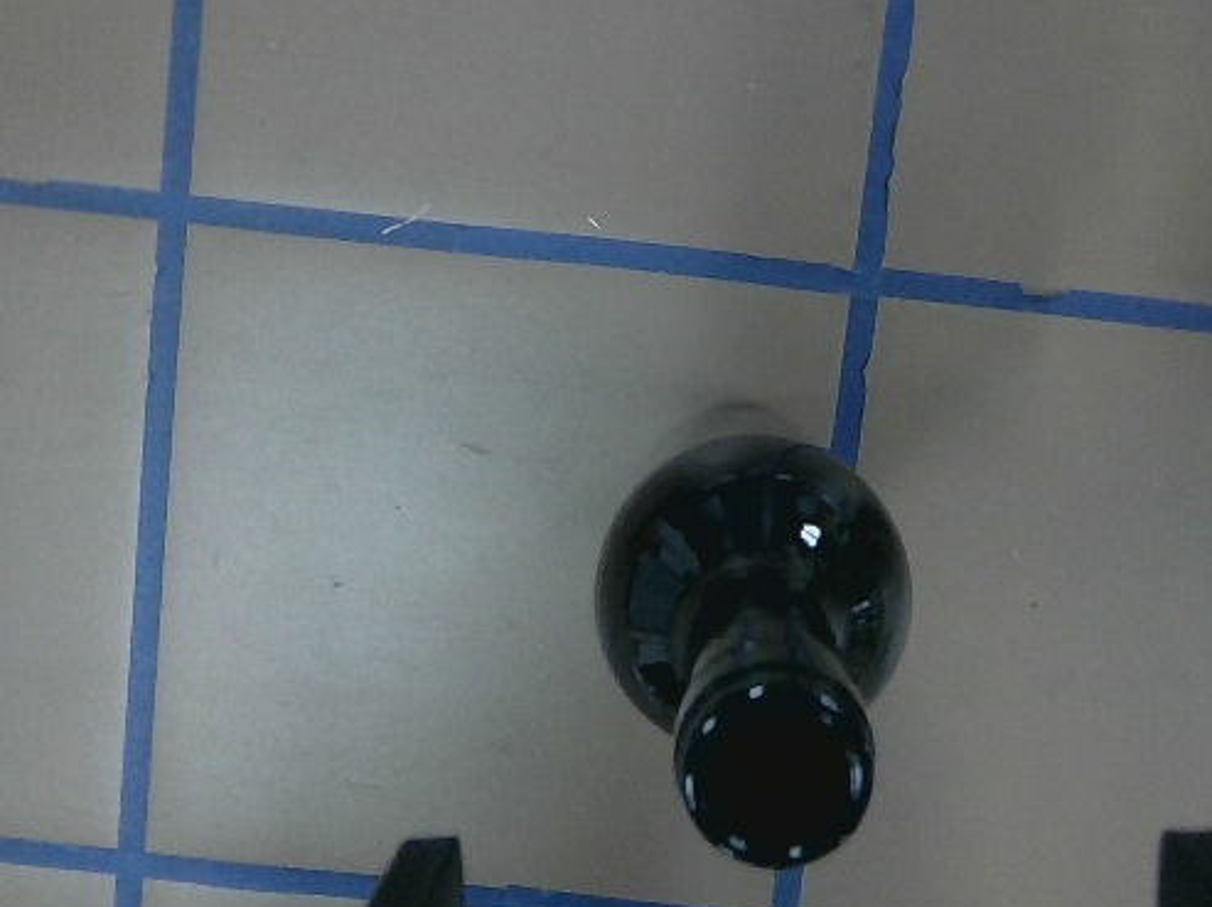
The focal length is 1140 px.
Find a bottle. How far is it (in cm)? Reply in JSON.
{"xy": [753, 576], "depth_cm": 21.9}
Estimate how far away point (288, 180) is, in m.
0.392
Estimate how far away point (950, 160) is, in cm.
39.3
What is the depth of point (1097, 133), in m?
0.393
